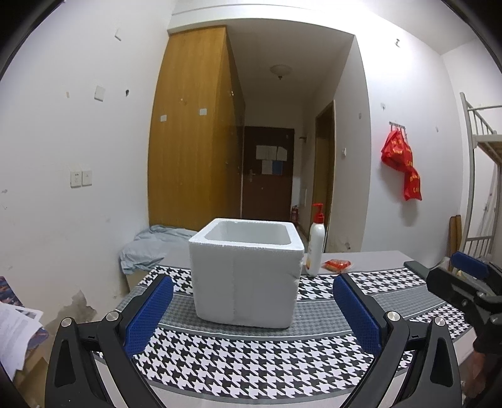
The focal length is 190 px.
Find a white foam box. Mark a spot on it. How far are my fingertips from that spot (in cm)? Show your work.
Where the fingertips would meet: pixel (252, 268), depth ≈ 13.1 cm
White foam box: pixel (246, 273), depth ≈ 29.0 cm
Forward = object depth − fingertip depth = 29.0 − 13.1 = 15.9 cm
Right of the fingertips ≈ -0.9 cm
Down from the fingertips ≈ 5.0 cm
Total distance = √(forward² + right² + down²) = √(15.9² + (-0.9)² + 5.0²) = 16.7 cm
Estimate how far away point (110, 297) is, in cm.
98.9
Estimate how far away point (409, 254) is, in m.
1.43
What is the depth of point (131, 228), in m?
1.31
